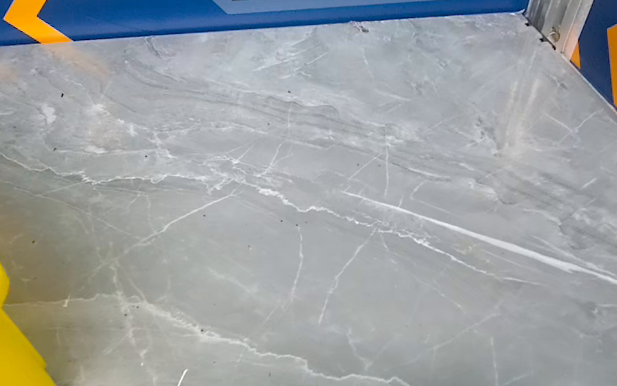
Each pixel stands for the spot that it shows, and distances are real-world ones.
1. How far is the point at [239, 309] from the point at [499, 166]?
17.4 cm
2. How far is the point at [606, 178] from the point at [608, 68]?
19.1 cm
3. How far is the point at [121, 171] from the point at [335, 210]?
13.1 cm
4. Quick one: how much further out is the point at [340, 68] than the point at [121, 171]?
7.7 cm
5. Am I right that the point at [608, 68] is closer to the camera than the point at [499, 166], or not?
no
